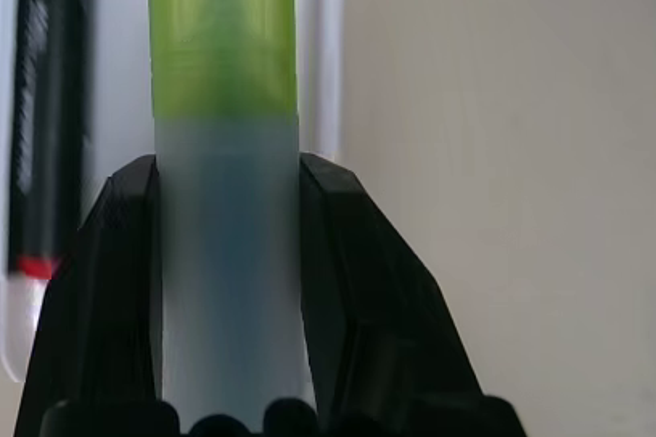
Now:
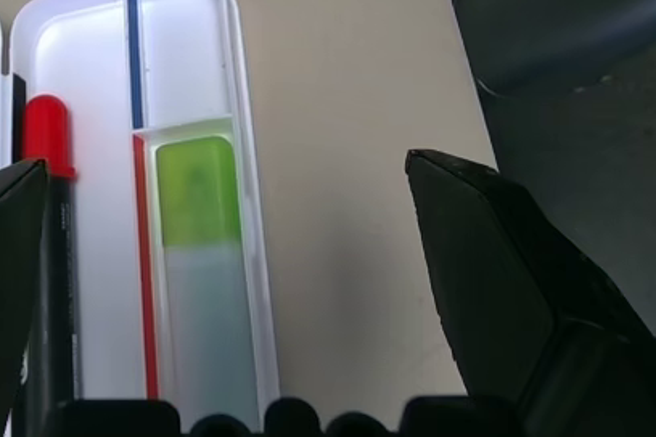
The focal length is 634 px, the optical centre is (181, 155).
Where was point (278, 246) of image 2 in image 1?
[359, 54]
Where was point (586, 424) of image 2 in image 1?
on the gripper
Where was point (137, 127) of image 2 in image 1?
out of view
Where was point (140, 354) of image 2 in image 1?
hidden
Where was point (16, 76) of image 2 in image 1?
out of view
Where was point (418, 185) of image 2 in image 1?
on the gripper
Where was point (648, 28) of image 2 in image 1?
out of view
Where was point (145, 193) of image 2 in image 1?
out of view
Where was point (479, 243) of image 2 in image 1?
on the gripper
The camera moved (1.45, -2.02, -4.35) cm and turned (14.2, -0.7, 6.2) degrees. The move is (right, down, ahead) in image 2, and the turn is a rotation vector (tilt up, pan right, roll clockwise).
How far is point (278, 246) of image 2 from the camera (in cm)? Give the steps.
Match in image 1: (359, 54)
Lens distortion: small
With the camera's turn undone = (359, 54) rotated by (-14.2, 0.7, -6.2) degrees = (362, 193)
Disparity in x = 362 − 278 = 84 px
Pixels from centre = 362 − 181 = 181 px
Depth = (focal length × move right − pixels from centre × move ahead) / disparity = (634 × 1.45 − 181 × (-4.35)) / 84 = (919.3 − (-787.35)) / 84 = 1706.65 / 84 = 20.3 cm
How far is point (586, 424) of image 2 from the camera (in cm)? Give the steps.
Match in image 1: it moves with the camera, so can't triangulate
Estimated depth ≈ 7.1 cm
